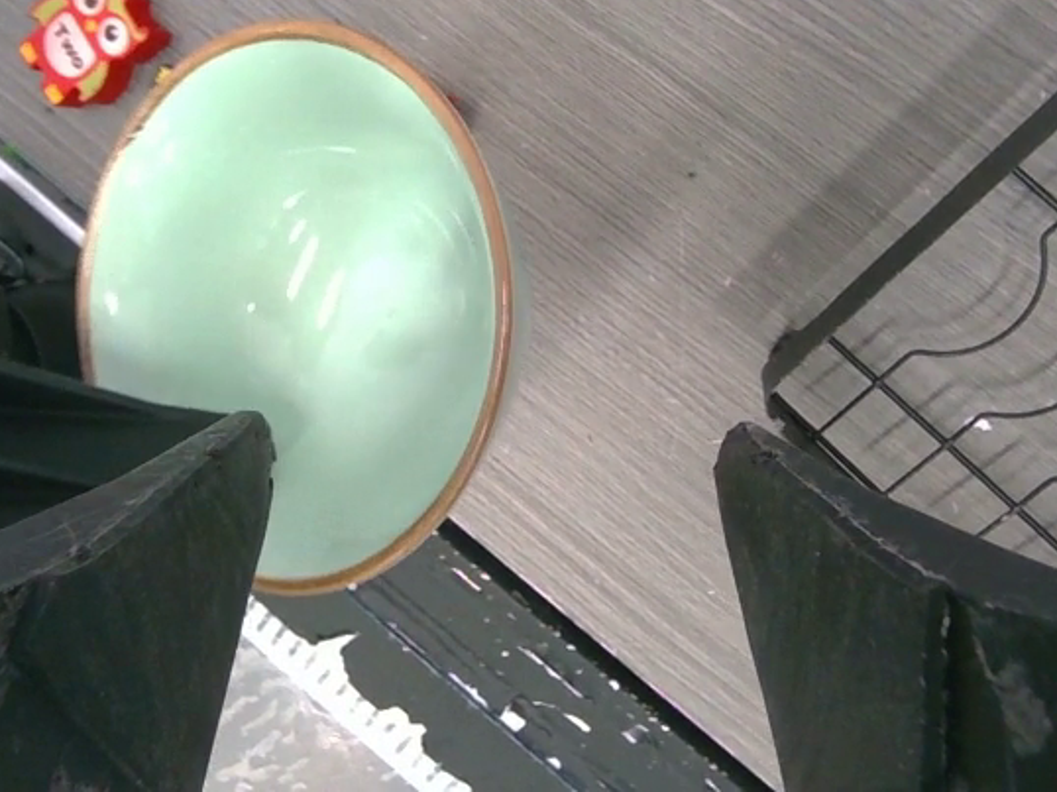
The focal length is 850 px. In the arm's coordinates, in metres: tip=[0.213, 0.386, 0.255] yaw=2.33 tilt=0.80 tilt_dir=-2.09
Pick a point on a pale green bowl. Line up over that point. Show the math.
Pale green bowl: at (295, 270)
Spot straight below the gripper: (652, 310)
Error right in the picture ~ -0.069 m
Error up in the picture ~ 0.025 m
Picture right, in the arm's axes = (cos(yaw), sin(yaw)) = (cos(2.33), sin(2.33)) = (-0.688, 0.725)
Picture up, in the arm's axes = (-sin(yaw), cos(yaw)) = (-0.725, -0.688)
Move = error right * picture right + error up * picture up = -0.069 * (-0.688, 0.725) + 0.025 * (-0.725, -0.688) = (0.029, -0.067) m
New position = tip + move = (0.213, 0.386) + (0.029, -0.067) = (0.242, 0.319) m
Length of the move = sqrt(0.029**2 + (-0.067)**2) = 0.073 m
Already lined up (within 0.02 m)? 0.073 >= 0.02, so no
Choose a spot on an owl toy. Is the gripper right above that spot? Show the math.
Owl toy: at (99, 36)
Spot straight below the gripper: (652, 310)
Error right in the picture ~ -0.266 m
Error up in the picture ~ 0.130 m
Picture right, in the arm's axes = (cos(yaw), sin(yaw)) = (cos(2.33), sin(2.33)) = (-0.688, 0.725)
Picture up, in the arm's axes = (-sin(yaw), cos(yaw)) = (-0.725, -0.688)
Move = error right * picture right + error up * picture up = -0.266 * (-0.688, 0.725) + 0.130 * (-0.725, -0.688) = (0.089, -0.282) m
New position = tip + move = (0.213, 0.386) + (0.089, -0.282) = (0.302, 0.104) m
Length of the move = sqrt(0.089**2 + (-0.282)**2) = 0.296 m
Lined up (within 0.02 m)? 0.296 >= 0.02, so no
